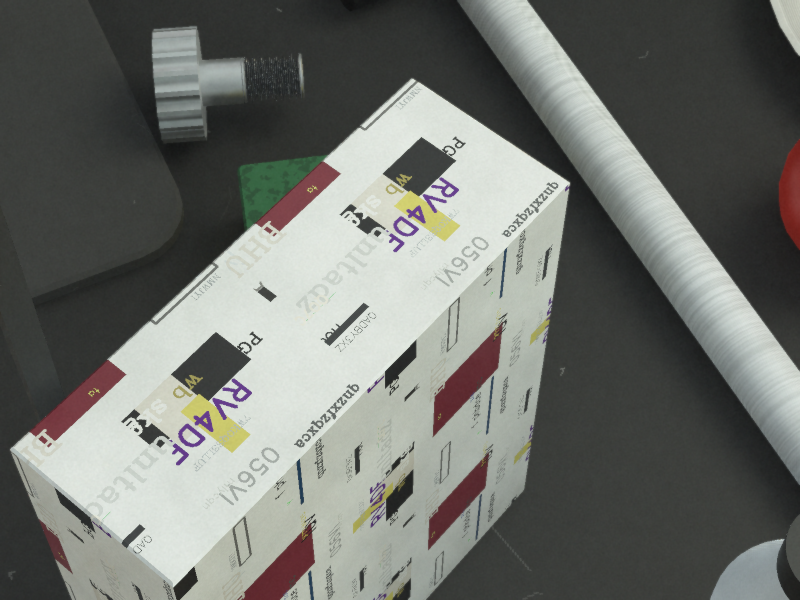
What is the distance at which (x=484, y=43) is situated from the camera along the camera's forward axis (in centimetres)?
77.6

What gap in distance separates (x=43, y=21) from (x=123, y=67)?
0.135 ft

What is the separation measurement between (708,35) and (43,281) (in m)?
0.31

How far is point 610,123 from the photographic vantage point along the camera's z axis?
72.3 centimetres

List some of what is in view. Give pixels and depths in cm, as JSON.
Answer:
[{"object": "bolt", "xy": [209, 82], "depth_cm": 72.4}]

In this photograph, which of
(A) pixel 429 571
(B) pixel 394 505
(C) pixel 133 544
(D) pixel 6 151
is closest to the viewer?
(C) pixel 133 544

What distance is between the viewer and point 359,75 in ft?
2.52

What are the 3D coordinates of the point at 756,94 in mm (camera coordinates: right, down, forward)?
(157, -90, 762)

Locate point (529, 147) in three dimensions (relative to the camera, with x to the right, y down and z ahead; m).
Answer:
(0.056, -0.066, 0.746)

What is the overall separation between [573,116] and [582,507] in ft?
0.56

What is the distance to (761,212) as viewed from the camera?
729mm

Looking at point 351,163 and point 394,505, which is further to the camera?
point 394,505

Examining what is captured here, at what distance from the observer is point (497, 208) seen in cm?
48.4

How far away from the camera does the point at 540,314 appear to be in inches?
21.32

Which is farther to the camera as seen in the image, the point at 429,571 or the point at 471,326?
the point at 429,571

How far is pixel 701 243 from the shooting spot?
69.3cm

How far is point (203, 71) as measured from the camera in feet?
2.38

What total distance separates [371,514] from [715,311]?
21.1 centimetres
